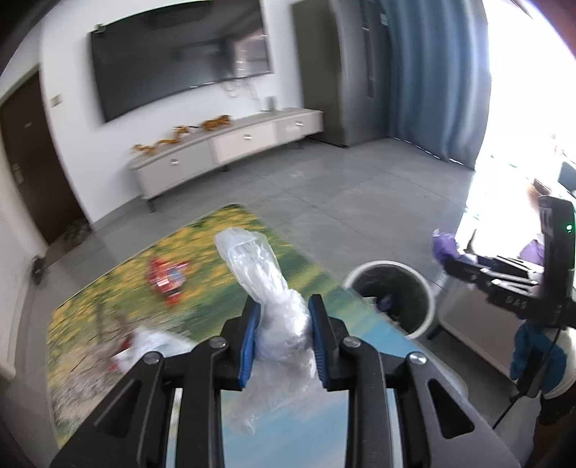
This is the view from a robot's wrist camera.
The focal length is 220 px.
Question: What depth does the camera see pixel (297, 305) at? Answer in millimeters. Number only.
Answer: 108

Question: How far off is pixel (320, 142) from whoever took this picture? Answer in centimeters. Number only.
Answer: 222.5

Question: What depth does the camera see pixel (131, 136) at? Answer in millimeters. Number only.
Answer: 1291

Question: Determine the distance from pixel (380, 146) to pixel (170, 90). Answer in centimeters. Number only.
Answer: 207.0

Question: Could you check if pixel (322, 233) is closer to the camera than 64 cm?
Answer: no

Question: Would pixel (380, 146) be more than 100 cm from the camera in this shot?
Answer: yes

